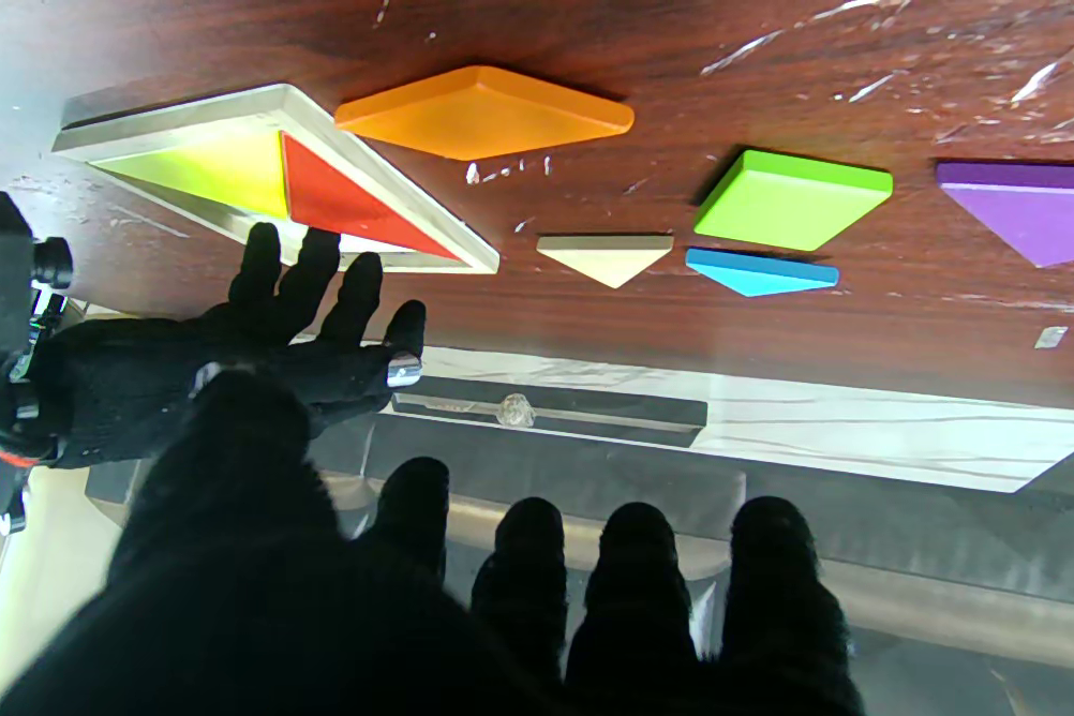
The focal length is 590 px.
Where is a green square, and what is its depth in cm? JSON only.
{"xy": [787, 199], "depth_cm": 19.7}
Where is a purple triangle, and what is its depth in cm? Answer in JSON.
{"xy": [1072, 212], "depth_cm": 17.3}
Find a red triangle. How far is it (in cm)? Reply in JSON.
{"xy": [333, 207], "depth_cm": 26.0}
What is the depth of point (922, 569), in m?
0.49
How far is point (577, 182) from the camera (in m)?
0.23
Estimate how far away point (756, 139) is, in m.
0.18
